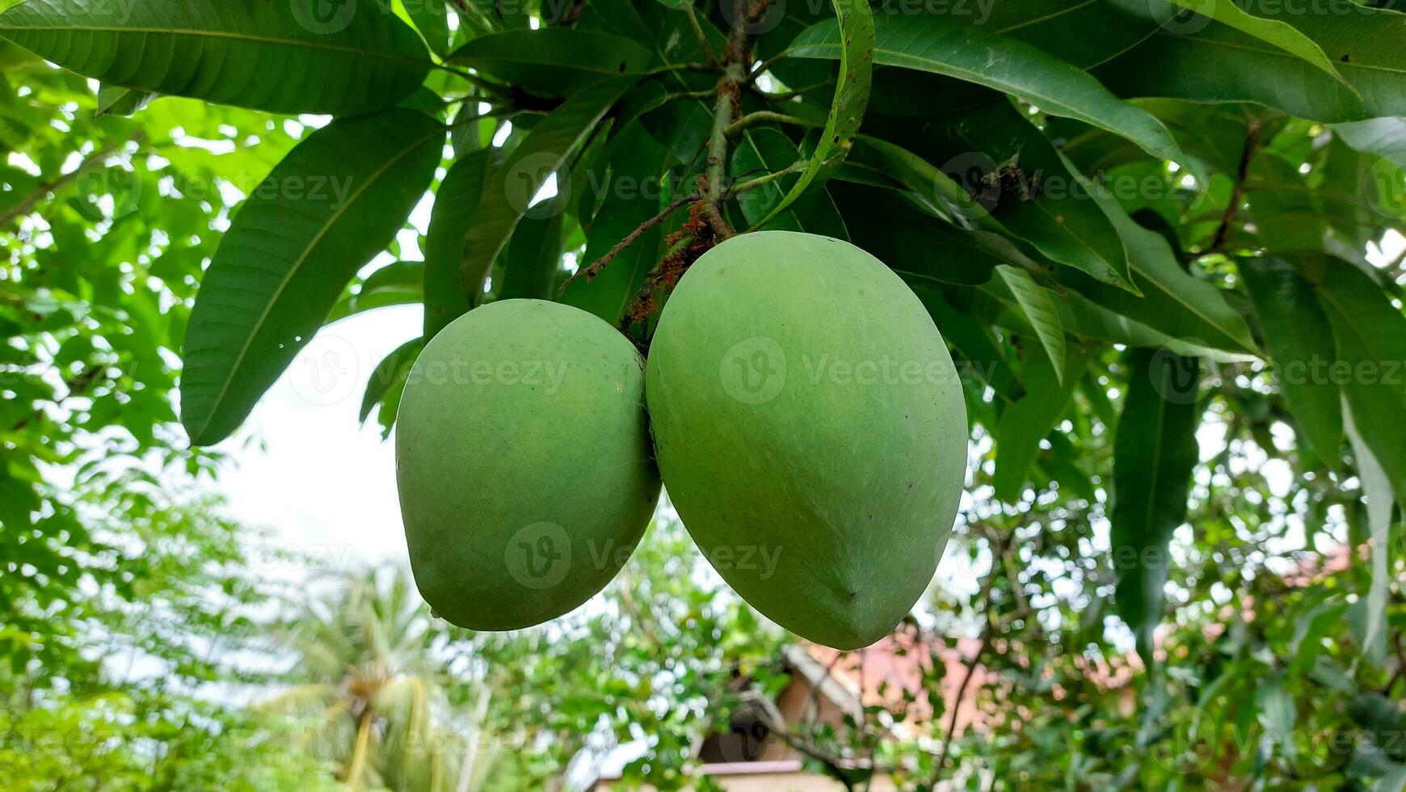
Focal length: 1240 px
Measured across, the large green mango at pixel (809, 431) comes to 8.7 centimetres.
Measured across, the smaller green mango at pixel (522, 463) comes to 7.9 centimetres.
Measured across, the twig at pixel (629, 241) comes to 0.3 centimetres.
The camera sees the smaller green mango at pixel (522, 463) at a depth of 35.8 centimetres.
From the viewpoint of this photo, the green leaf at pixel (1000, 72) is 42.3 centimetres away.
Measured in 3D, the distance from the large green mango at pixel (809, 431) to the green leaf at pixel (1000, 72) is 16.4 centimetres.
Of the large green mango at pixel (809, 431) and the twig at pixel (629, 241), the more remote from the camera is the twig.
